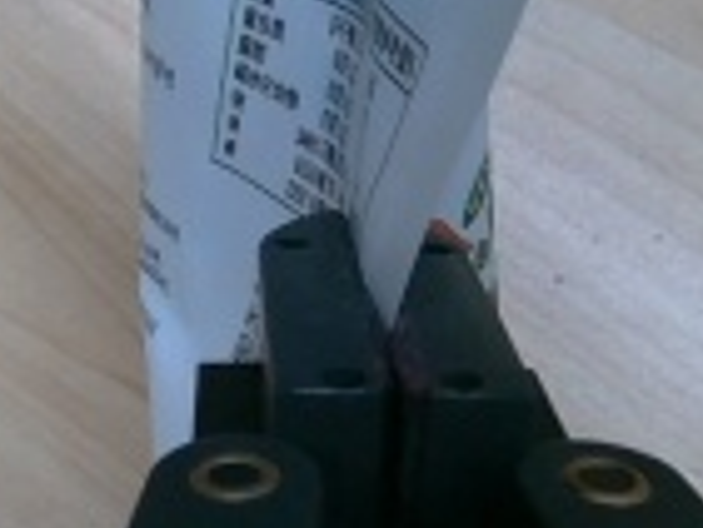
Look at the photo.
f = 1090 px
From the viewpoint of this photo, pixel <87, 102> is 206 mm away.
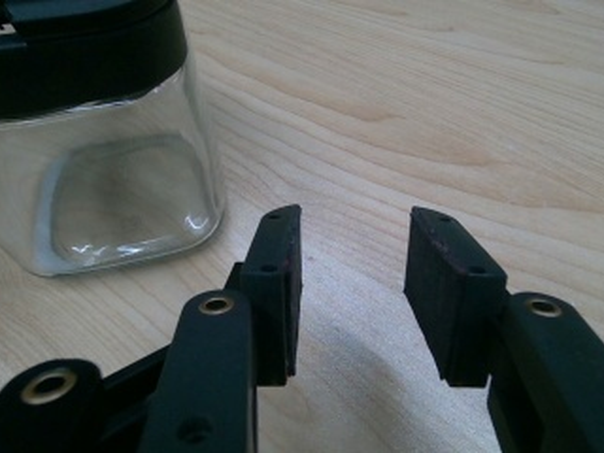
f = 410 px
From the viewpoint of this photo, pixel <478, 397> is 114 mm away.
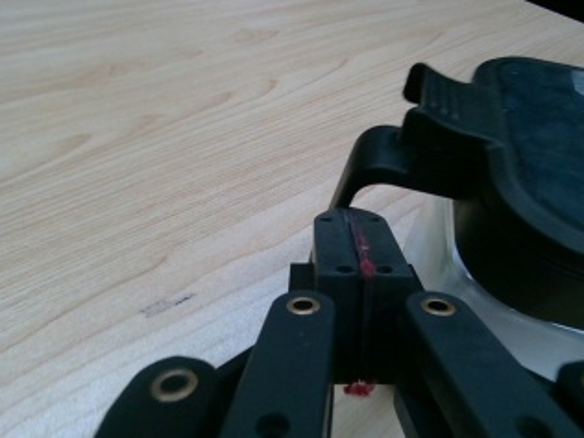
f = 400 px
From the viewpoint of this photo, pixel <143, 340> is 138 mm away.
